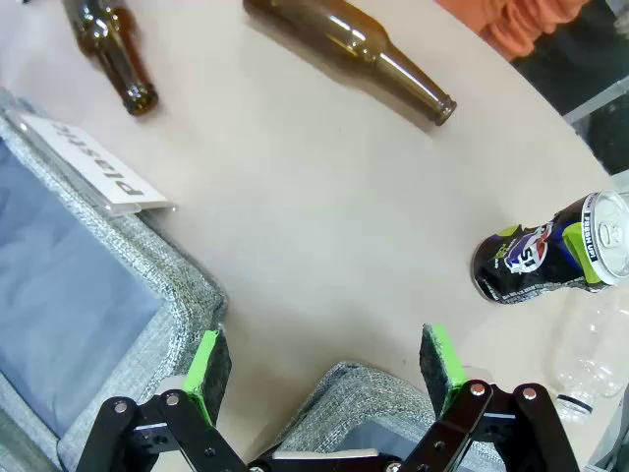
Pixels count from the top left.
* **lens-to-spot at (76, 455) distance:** 19.9 cm
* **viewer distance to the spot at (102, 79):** 25.2 cm
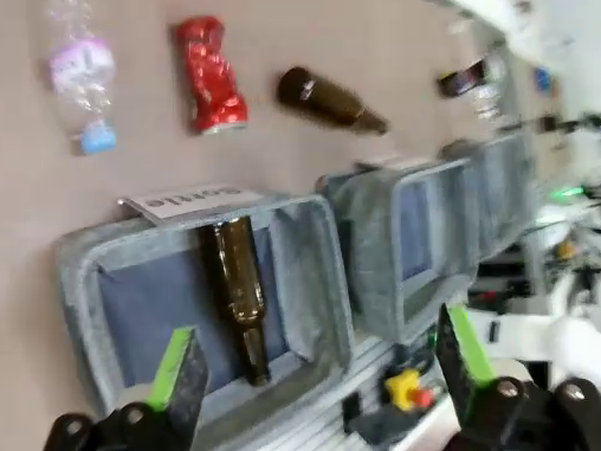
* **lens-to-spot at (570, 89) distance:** 272.6 cm
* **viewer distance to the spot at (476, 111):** 97.2 cm
